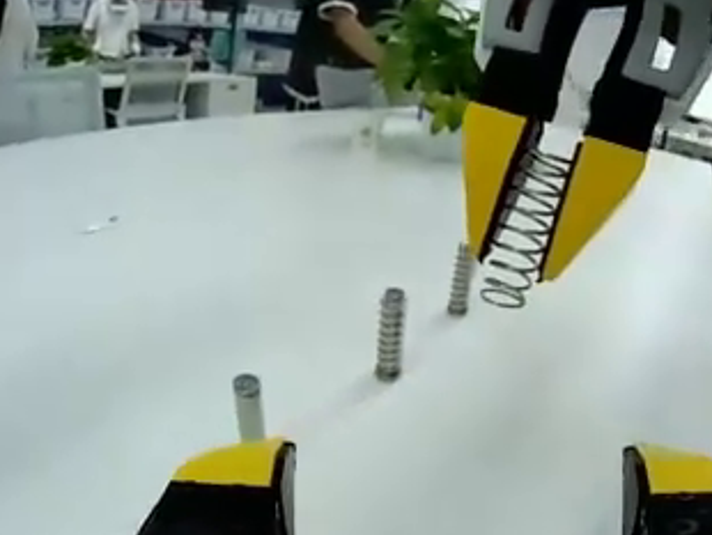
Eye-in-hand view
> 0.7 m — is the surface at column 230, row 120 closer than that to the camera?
No
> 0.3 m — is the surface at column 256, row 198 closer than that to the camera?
No
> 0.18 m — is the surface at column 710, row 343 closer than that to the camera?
No
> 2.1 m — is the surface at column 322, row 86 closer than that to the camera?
Yes
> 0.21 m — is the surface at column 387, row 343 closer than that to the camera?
No
